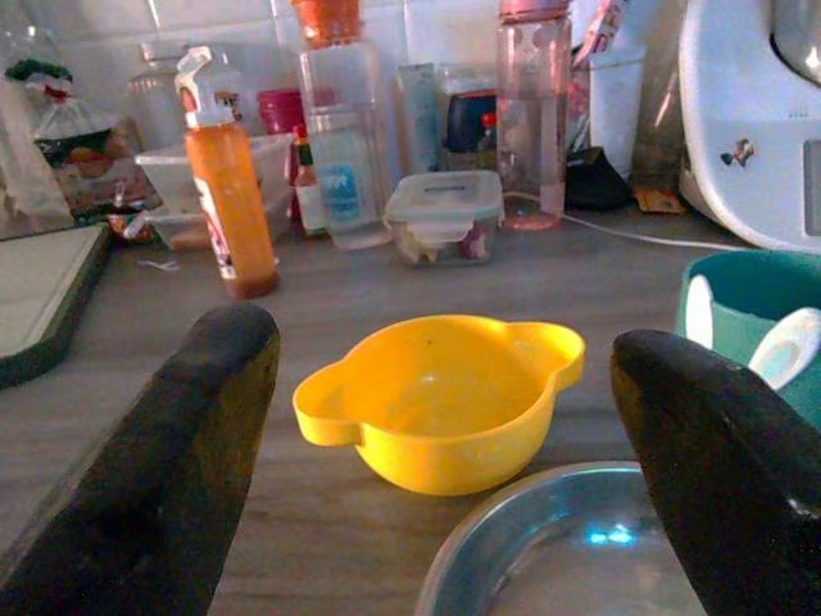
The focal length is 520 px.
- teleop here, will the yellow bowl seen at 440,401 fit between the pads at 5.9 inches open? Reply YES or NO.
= YES
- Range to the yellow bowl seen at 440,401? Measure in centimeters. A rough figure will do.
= 28
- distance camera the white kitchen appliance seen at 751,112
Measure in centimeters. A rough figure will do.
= 43
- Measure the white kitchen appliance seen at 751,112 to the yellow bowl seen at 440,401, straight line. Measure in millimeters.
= 374
